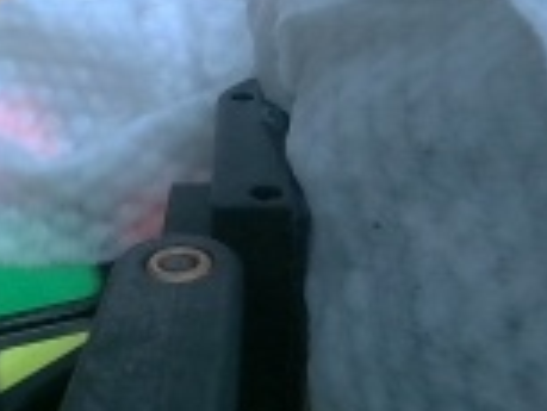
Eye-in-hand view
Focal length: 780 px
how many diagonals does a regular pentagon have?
five diagonals
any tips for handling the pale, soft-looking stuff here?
pinch it gently and lift slowly so it doesn't tear or snag.
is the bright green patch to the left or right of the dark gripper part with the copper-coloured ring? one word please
left
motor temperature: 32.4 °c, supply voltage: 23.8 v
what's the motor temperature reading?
the motor temperature is 32.4 °c.
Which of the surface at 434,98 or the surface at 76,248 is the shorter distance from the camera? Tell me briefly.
It looks like the surface at 434,98 is nearer.
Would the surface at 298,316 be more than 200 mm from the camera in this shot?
no
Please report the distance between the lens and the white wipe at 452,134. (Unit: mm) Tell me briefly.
The white wipe at 452,134 sits about 64 mm away.
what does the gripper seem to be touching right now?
it looks to be up against some soft, whitish, textured material.
